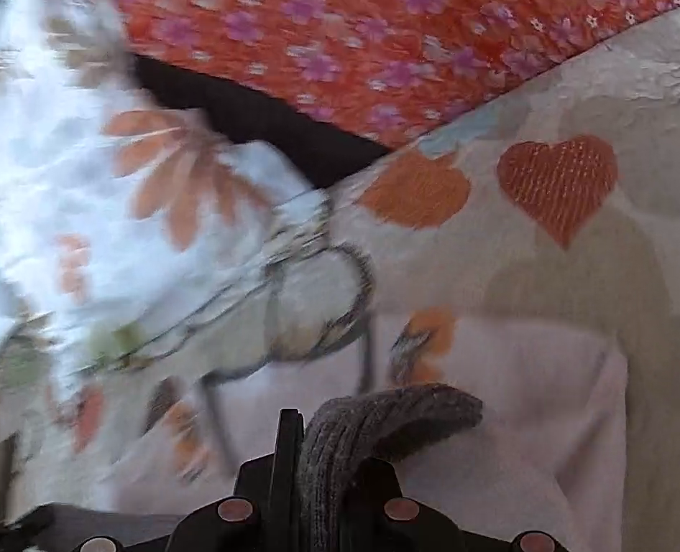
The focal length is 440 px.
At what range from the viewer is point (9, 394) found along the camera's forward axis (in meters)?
0.612

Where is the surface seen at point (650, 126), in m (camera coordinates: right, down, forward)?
(0.220, -0.108, 0.243)

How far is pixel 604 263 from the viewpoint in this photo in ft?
0.736

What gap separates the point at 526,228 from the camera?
0.874 ft

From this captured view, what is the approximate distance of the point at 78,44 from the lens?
0.965 feet

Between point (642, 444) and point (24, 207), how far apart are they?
1.784 feet

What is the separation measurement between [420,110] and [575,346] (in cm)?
27.6

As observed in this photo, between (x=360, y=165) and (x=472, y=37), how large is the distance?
0.552 ft

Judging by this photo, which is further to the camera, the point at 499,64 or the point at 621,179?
the point at 499,64

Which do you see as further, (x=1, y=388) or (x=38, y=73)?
(x=1, y=388)

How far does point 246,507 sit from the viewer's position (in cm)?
7.4

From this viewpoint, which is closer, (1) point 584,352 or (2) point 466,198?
(1) point 584,352

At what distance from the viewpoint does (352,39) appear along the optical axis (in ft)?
1.117

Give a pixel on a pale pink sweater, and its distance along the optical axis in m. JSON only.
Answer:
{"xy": [516, 401], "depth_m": 0.210}

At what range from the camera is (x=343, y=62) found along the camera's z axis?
36.0cm

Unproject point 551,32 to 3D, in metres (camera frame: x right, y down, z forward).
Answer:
(0.192, -0.220, 0.321)

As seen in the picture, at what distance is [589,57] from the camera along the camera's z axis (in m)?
0.309

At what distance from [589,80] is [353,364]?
0.296 metres
